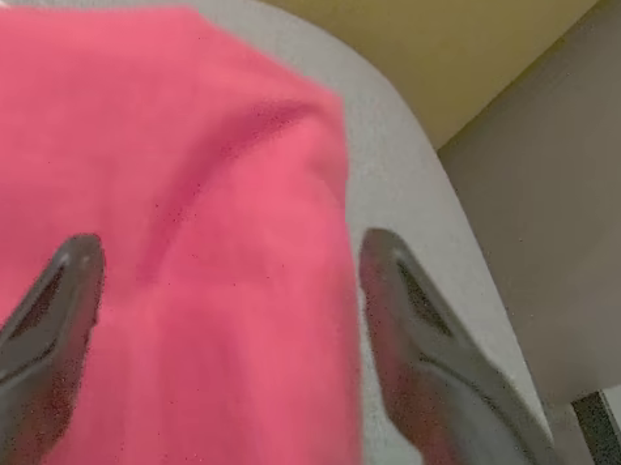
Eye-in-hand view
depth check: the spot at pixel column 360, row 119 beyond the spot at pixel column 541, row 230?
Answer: no
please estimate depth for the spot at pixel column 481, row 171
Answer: about 60.7 cm
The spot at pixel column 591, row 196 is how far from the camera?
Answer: about 52.9 cm
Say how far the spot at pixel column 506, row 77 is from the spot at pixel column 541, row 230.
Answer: about 12.9 cm
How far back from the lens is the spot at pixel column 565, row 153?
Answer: about 54.3 cm
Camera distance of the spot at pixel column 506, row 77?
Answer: about 54.4 cm
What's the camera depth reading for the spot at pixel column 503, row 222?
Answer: about 59.0 cm
